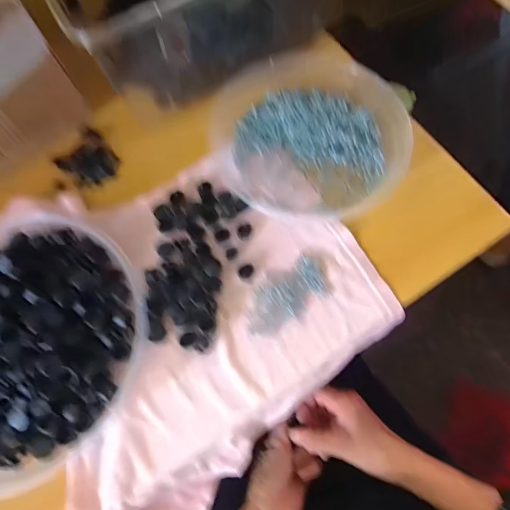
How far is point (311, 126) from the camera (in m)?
0.37
